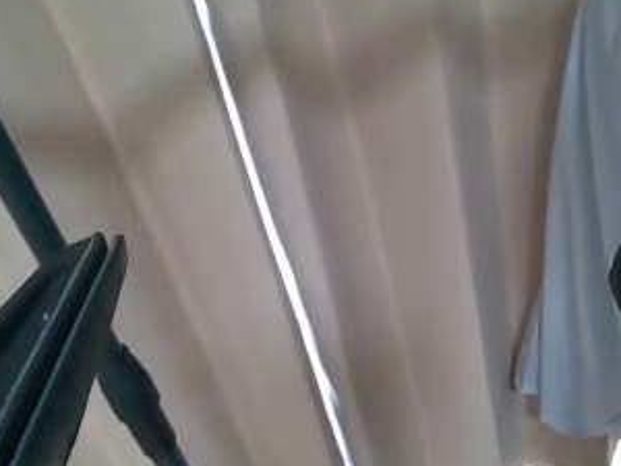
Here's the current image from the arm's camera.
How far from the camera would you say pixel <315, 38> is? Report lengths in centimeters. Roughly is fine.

62 cm

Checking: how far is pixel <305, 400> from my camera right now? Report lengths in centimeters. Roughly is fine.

84 cm

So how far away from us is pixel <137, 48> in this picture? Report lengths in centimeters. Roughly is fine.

57 cm

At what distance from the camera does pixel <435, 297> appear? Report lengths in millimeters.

811 mm

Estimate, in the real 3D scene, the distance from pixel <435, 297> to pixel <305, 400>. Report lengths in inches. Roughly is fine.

8 in

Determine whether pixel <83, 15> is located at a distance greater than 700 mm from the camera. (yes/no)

no

